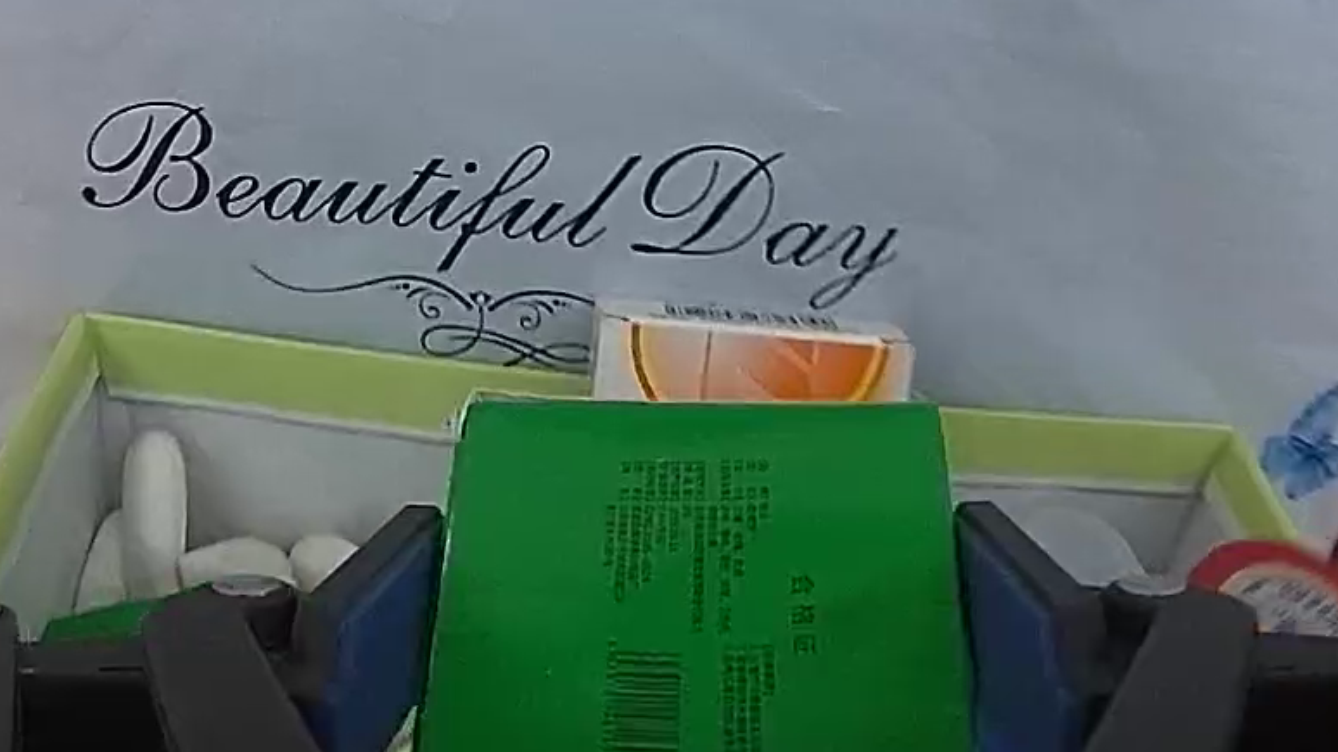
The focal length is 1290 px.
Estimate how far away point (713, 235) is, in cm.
26.7
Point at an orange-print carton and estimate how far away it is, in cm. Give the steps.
Location: (654, 353)
Opposite edges: (595, 349), (909, 364)
Size in the image = √((909 − 595)² + (364 − 349)²) = 314 px
Real size ≈ 6.5 cm
Depth = focal length × real size / size in the image = 1290 × 6.5 / 314 = 26.7 cm
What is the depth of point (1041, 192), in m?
0.27
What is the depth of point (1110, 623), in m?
0.11
